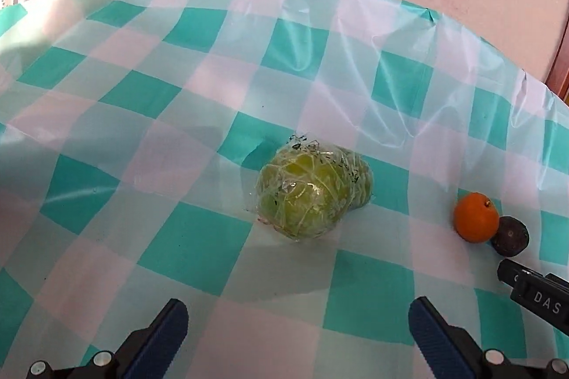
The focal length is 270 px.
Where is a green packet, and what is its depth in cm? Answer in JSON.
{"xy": [313, 181], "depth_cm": 15.1}
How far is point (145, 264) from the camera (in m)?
0.141
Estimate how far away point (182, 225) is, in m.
0.165
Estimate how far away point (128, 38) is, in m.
0.187
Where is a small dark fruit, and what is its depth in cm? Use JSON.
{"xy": [511, 239], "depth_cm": 19.3}
